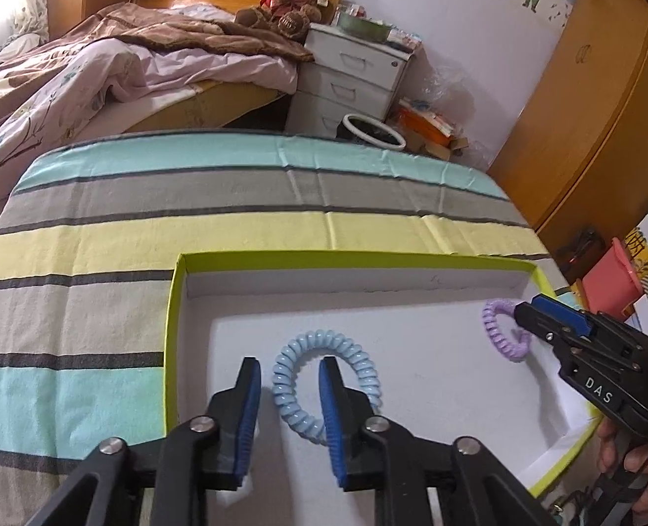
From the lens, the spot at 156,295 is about 5.6in away.
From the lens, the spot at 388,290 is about 7.4in away.
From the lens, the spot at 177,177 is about 8.1in away.
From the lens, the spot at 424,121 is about 49.0in away.
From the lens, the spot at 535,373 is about 7.4in away.
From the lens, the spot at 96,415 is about 3.6in away.
